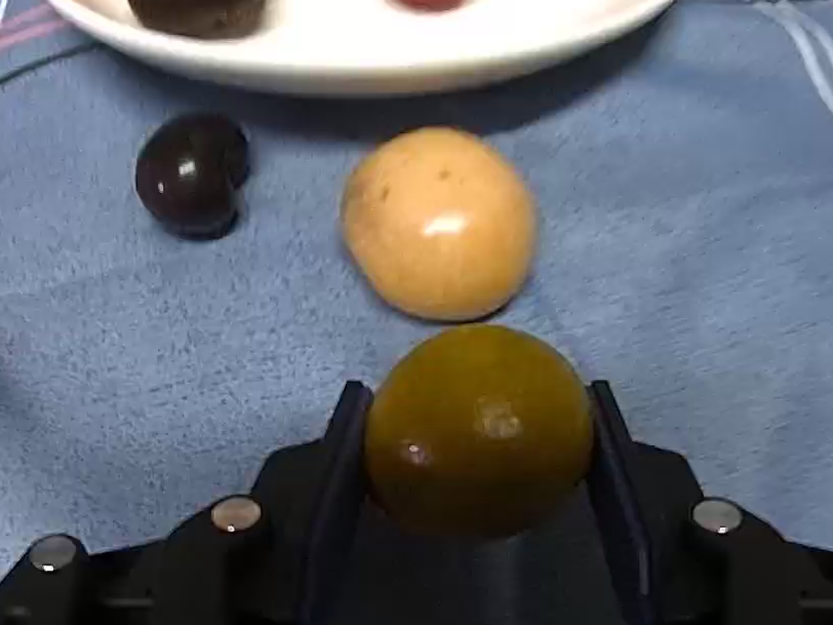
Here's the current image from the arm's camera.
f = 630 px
[request] Tell me the width of the olive-yellow fruit @ <480, 431> in the real world. I need it in mm.
[reply] ~39 mm
[request] I need to know which of the olive-yellow fruit @ <480, 431> and the pale tan fruit @ <439, 226> is farther from the camera.
[reply] the pale tan fruit
[request] what is distance between the dark plum @ <193, 176> and the olive-yellow fruit @ <480, 431>
I need it in mm.
[reply] ~93 mm
[request] From this vantage point, how far off is the dark plum? I need it in mm.
[reply] ~141 mm
